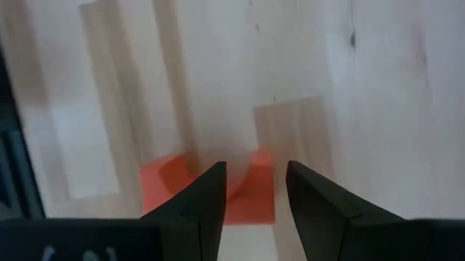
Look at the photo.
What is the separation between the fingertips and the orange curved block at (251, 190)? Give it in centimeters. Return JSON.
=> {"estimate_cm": 1.0}
